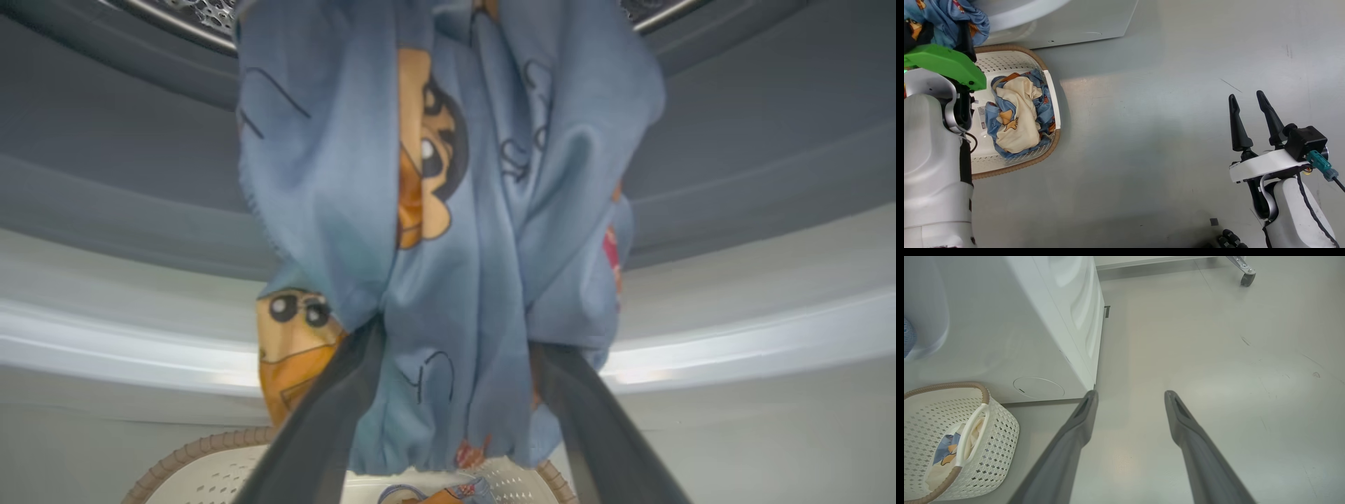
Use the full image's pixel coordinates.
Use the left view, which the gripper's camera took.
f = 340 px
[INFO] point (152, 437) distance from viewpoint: 27.2 cm
